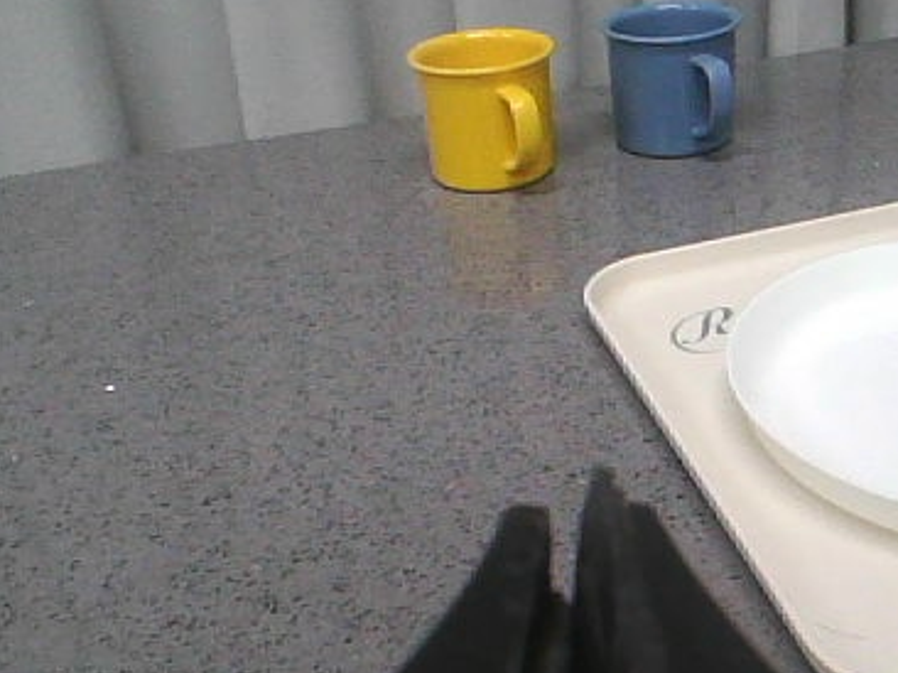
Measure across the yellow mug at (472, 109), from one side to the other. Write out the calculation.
Physical size ≈ 6.6 cm
Edge pixels: (425, 109), (550, 109)
Apparent size = 550 − 425 = 125 px
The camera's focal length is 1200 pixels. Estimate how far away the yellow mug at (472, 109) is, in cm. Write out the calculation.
Depth = focal length × physical size ÷ apparent size = 1200 × 6.6 ÷ 125 = 63.4 cm
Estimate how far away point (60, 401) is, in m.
0.472
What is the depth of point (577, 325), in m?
0.496
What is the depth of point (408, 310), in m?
0.518
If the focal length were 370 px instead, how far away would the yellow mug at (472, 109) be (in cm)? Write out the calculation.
Depth = focal length × physical size ÷ apparent size = 370 × 6.6 ÷ 125 = 19.5 cm
